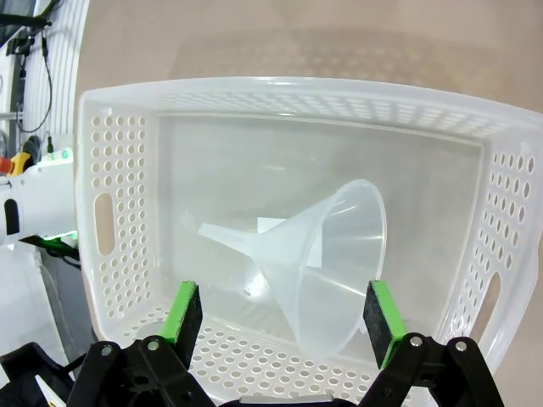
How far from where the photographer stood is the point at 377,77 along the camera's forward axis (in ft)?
0.596

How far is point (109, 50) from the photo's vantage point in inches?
10.38

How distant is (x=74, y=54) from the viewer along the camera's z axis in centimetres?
48.0

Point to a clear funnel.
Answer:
(322, 271)

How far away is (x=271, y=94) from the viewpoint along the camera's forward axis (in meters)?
0.147

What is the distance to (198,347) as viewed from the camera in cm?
23.9

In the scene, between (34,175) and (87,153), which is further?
(34,175)

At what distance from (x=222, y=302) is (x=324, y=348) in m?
0.100

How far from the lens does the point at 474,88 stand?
15.8 cm

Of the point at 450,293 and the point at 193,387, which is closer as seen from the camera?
the point at 193,387

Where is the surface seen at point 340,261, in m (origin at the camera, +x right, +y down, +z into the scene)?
(0.049, 0.039, 0.216)

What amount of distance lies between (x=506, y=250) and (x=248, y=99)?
16.2cm

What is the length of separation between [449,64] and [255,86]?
130 millimetres

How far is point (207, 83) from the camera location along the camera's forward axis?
0.144 meters

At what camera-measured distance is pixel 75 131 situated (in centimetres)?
29.8

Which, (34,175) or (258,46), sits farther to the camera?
(34,175)

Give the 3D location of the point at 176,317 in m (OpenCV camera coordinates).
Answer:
(-0.037, 0.042, 0.110)

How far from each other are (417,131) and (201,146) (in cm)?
16.4
